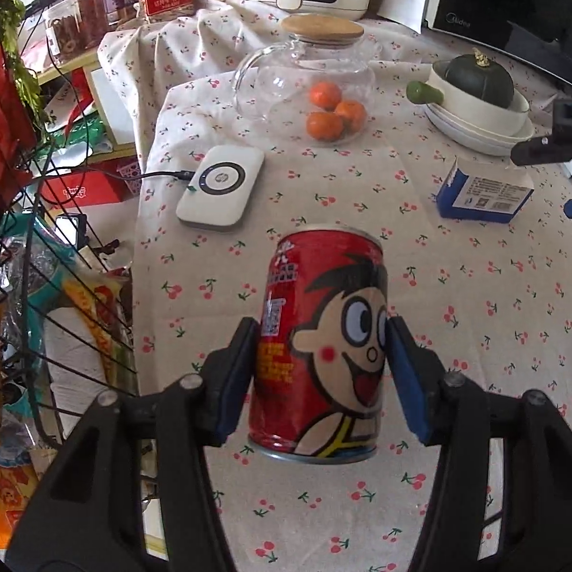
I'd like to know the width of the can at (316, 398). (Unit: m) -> 0.044 m.
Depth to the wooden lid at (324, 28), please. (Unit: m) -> 0.222 m.
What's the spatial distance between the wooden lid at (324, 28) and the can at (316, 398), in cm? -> 29.2 cm.
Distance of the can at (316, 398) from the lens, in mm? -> 83 mm.
